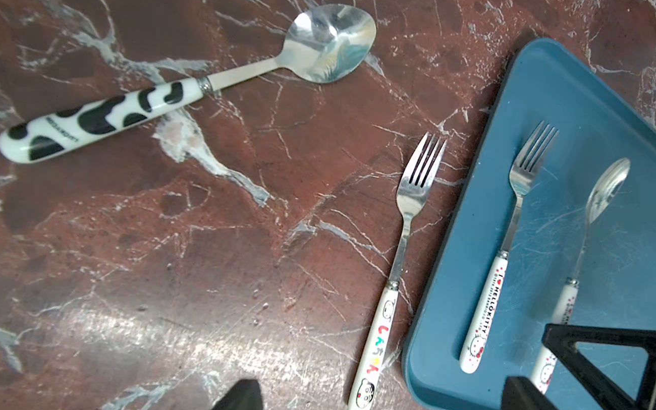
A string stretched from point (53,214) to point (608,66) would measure 0.400 m.
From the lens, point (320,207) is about 0.213 m away.
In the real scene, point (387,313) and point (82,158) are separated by 0.181 m, point to point.
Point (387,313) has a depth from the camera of 0.218 m.
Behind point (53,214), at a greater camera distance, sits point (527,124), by 0.056 m.
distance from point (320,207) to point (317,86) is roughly 0.068 m
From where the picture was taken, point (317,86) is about 0.205 m away.
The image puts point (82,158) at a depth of 0.183 m.
